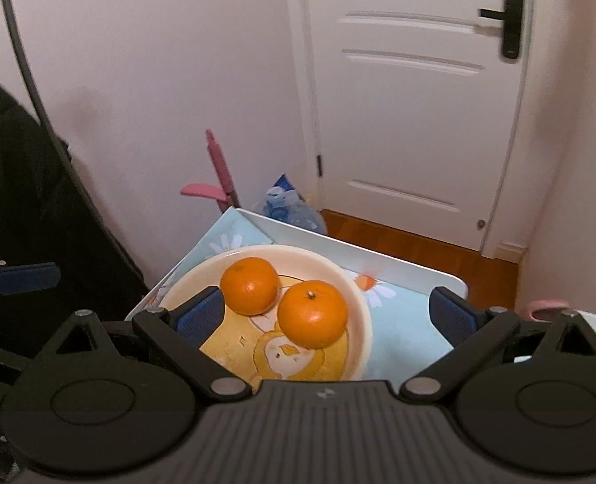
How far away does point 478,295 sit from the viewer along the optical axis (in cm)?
117.0

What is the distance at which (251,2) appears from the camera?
0.851 meters

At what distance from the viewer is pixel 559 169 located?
0.851 m

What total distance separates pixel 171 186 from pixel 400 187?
0.894 meters

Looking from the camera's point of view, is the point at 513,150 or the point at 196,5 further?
the point at 513,150

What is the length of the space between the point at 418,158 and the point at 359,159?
0.848 ft

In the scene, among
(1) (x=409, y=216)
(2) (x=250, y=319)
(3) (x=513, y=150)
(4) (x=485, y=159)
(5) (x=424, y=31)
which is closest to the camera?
(2) (x=250, y=319)

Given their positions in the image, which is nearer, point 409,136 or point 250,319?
point 250,319

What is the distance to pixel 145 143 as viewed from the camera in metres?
0.755

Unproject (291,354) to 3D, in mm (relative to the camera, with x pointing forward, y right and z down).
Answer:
(292, -7, 104)

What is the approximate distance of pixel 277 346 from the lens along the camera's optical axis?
30.0 centimetres

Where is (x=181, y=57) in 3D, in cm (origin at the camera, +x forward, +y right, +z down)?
(74.0, -32.0, -47.7)

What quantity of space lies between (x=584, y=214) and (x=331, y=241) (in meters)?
0.710

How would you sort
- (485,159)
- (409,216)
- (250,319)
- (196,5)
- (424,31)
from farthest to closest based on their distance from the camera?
(409,216) > (485,159) > (424,31) > (196,5) > (250,319)

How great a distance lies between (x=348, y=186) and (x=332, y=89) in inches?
17.76

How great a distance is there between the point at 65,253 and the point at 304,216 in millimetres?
687

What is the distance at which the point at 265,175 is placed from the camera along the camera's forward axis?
125.6cm

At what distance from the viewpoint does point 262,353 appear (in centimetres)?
29.6

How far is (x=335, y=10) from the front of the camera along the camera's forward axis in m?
0.944

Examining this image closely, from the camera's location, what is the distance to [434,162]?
1.152 m

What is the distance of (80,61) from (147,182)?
0.368 metres

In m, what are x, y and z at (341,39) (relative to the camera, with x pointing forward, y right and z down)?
(1.011, 0.146, -0.714)

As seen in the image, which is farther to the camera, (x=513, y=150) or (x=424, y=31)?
(x=513, y=150)
